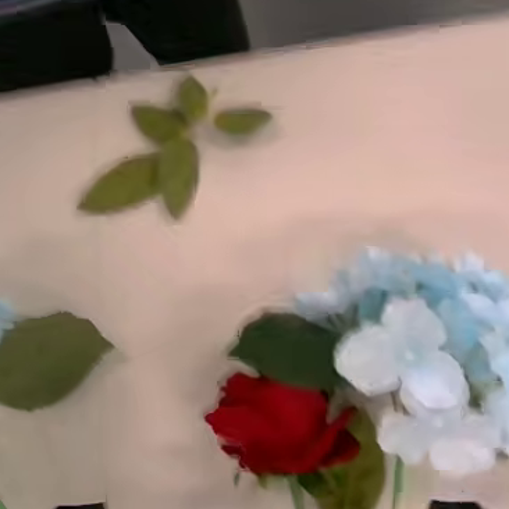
<question>Which direction, right or left, would you tug the serrated leaf at (125, 184) to get it farther from the middle of the image?</question>
<answer>left</answer>
<question>Suppose something hits the red flower at (264, 424) on the side opposite the serrated leaf at (125, 184). Does the red flower at (264, 424) move right or left in the image?</question>
<answer>left</answer>
<question>Which is safer from a crop that removes the bottom part of the photo, the serrated leaf at (125, 184) or the red flower at (264, 424)?</question>
<answer>the serrated leaf</answer>
